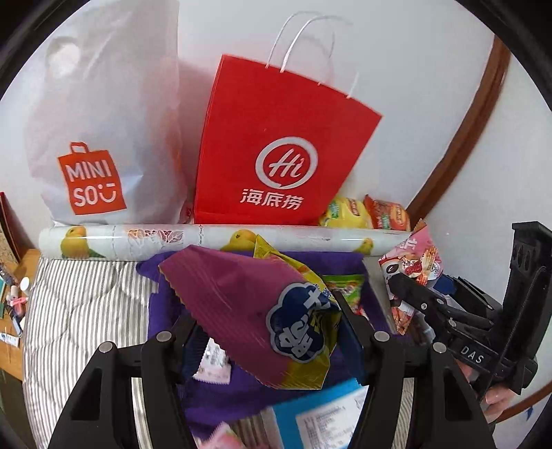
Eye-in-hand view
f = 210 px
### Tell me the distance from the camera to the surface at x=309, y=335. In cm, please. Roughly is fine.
8

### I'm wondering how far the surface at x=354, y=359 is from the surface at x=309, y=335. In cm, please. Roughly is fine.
2

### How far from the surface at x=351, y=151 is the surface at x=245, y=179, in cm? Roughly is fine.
16

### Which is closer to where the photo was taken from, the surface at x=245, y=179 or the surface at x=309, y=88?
surface at x=309, y=88

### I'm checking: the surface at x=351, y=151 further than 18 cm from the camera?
Yes

